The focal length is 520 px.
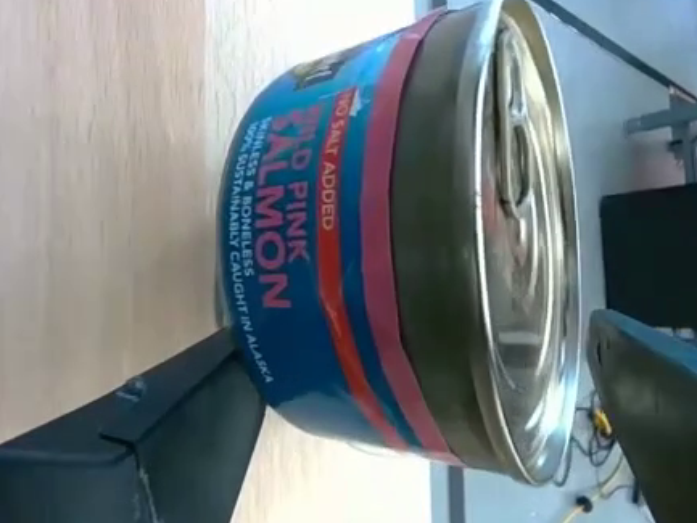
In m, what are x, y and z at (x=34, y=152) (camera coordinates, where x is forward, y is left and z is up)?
(0.132, 0.075, 0.026)

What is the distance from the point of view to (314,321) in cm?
8.1

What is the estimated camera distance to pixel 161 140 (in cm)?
15.0

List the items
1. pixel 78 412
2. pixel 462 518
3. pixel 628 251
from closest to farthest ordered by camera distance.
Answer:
pixel 78 412 < pixel 462 518 < pixel 628 251

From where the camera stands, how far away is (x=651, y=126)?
253.2 centimetres

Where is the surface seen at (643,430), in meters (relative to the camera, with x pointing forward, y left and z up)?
(0.084, -0.050, -0.028)

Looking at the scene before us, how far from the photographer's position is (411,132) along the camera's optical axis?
0.074 meters

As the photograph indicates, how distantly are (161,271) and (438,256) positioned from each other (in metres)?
0.101

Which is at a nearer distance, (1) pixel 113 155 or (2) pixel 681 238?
(1) pixel 113 155

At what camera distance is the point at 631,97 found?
101.43 inches

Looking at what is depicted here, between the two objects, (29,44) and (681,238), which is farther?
(681,238)

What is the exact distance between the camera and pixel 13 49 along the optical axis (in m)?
0.130

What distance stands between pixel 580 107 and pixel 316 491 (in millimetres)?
2447

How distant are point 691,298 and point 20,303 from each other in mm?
2412

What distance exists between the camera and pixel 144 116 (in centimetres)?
14.7

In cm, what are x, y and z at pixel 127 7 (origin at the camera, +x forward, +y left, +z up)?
(14.6, 6.0, 7.0)

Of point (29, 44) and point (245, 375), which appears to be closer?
point (245, 375)

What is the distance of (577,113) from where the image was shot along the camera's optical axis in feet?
7.337

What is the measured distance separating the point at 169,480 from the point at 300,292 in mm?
30

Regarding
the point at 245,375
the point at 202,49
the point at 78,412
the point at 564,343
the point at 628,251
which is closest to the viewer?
the point at 78,412

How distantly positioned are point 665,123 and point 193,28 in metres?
2.919

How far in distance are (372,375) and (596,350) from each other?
5.0 cm

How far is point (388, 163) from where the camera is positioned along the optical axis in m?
0.075
